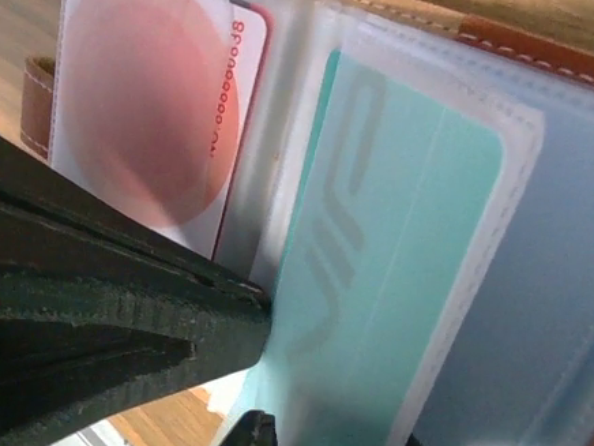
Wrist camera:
[request] Would lifting the teal credit card at pixel column 401, row 171 straight up in the picture leave it on the right side of the image?
[reply] yes
[request] If a function returns true when its first argument is nearer the camera, does `check(the teal credit card at pixel column 401, row 171, the pale VIP credit card at pixel column 161, row 55)` return true?
[reply] yes
[request] If a sensor reports each object's distance from the lens in meters, which reading would be lower, the teal credit card at pixel column 401, row 171 or the pale VIP credit card at pixel column 161, row 55?
[reply] the teal credit card
[request] To keep a tool well away from the pale VIP credit card at pixel column 161, row 55, on which side of the teal credit card at pixel column 401, row 171 should it wait, left or right in the image?
[reply] right
[request] If the pale VIP credit card at pixel column 161, row 55 were pushed sideways toward the image's middle, would it go left or right?
[reply] right
